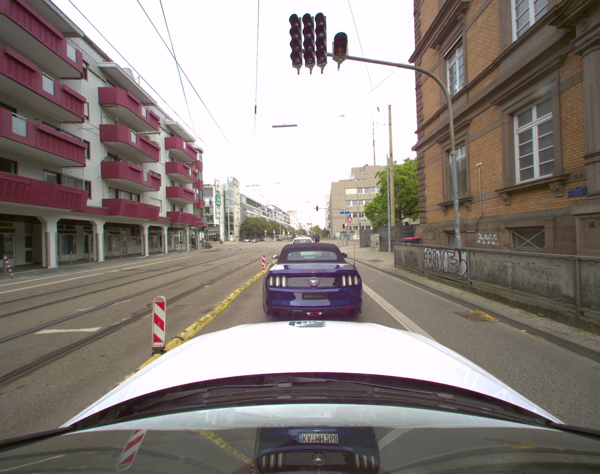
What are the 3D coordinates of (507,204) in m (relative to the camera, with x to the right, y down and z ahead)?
(6.65, -1.02, 7.33)

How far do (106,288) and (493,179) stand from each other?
44.4 feet

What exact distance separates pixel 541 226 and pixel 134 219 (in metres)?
25.9

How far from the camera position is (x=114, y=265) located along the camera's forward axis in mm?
15144

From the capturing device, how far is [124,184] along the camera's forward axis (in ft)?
60.9

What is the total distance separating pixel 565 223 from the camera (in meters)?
5.62

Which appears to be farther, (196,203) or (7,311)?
(196,203)

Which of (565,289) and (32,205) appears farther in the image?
(32,205)

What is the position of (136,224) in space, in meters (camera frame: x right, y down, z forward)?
(-15.23, -1.03, 20.37)

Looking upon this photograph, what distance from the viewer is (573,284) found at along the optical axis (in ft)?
10.9

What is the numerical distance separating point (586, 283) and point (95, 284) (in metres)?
12.8

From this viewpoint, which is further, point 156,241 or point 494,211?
point 156,241

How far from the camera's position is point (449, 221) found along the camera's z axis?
10.1m

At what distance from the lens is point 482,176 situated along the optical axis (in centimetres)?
829

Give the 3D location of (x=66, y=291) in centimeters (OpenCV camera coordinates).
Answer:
(-751, 174, 710)

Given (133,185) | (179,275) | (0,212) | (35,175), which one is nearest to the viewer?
(179,275)

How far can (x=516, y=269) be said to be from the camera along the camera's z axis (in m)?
4.25

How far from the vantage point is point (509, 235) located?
7.14 meters

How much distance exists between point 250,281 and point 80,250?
68.9 feet

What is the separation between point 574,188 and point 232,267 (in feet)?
40.0

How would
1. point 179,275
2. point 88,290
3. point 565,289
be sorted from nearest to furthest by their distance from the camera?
1. point 565,289
2. point 88,290
3. point 179,275

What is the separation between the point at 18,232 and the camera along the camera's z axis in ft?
49.1

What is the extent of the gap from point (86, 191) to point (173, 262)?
6.59 metres
